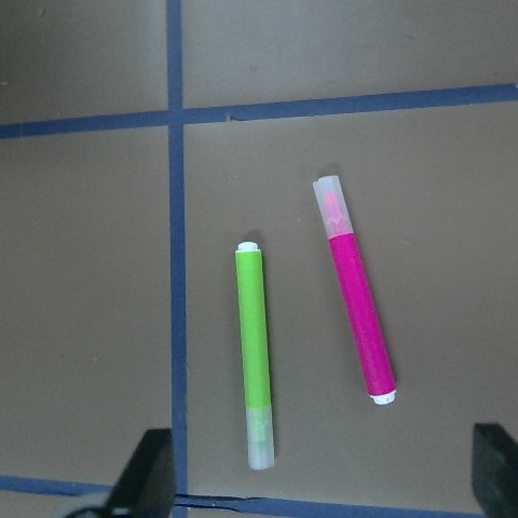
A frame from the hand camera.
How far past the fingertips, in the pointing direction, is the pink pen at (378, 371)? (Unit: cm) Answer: 11.8 cm
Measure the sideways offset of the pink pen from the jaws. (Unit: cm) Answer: Right: 4.1 cm
